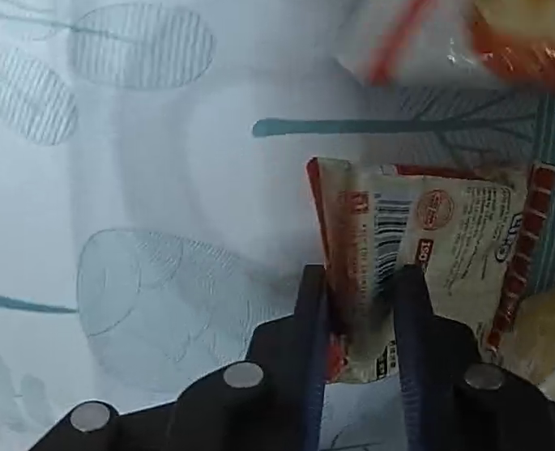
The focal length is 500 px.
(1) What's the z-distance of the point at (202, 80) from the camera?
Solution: 9.3 centimetres
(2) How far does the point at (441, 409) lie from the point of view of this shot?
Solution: 7.0 centimetres
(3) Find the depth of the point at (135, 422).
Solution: 7.5 centimetres
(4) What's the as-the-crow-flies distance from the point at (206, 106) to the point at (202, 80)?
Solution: 0.5 centimetres
